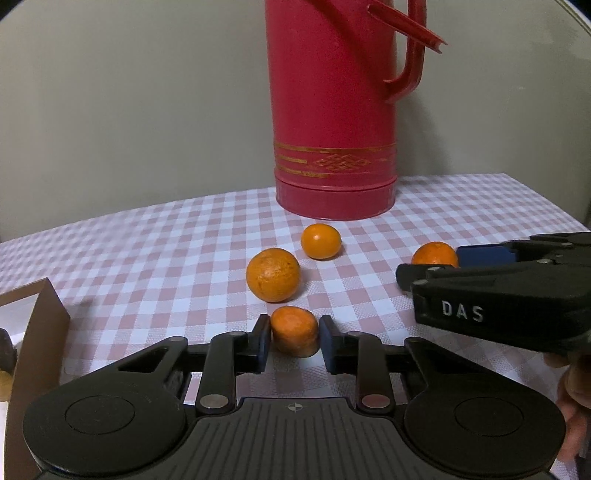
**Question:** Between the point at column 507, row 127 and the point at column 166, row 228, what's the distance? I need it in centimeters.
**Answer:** 63.9

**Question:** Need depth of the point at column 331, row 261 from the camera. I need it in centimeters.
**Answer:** 23.2

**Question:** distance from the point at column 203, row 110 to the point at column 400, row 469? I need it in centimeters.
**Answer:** 42.1

